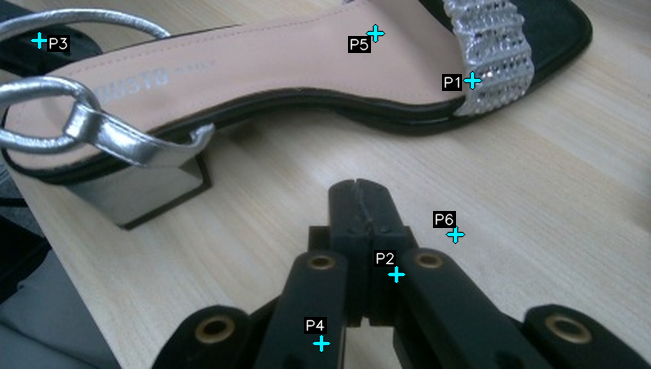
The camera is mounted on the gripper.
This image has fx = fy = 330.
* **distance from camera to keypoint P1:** 132 mm.
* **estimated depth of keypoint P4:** 50 mm.
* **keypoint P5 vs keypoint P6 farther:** Keypoint P5.
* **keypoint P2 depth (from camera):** 72 mm.
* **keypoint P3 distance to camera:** 134 mm.
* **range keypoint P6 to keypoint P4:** 97 mm.
